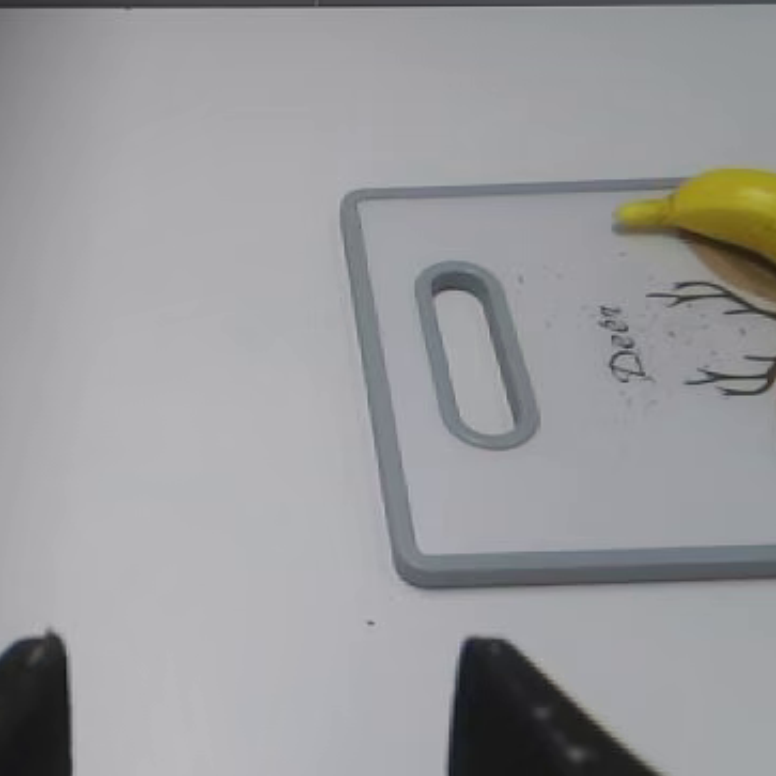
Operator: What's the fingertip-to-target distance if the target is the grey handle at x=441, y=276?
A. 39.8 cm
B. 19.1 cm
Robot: A
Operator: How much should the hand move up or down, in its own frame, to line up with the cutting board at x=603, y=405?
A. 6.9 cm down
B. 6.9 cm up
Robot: A
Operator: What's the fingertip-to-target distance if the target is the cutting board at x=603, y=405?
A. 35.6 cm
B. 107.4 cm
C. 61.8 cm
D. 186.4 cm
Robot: A
